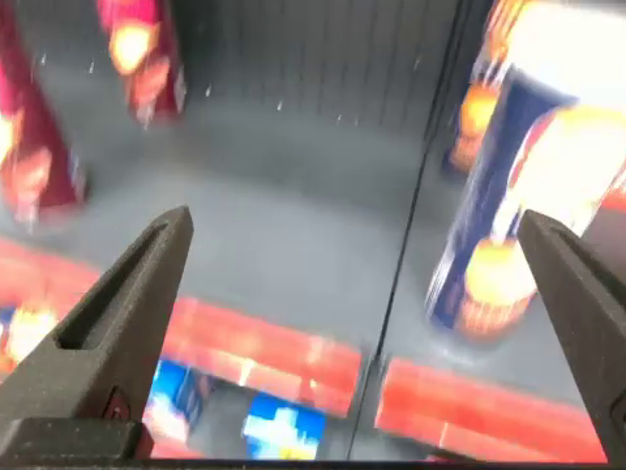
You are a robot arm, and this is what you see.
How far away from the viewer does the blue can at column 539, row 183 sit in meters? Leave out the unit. 0.208
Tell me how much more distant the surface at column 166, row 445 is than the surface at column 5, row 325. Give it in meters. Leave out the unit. 0.302
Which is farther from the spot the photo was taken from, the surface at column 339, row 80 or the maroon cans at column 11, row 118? surface at column 339, row 80
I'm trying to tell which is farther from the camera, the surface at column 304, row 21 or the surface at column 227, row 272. surface at column 304, row 21
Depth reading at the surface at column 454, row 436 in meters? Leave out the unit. 0.278
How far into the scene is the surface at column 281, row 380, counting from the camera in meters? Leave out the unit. 0.287
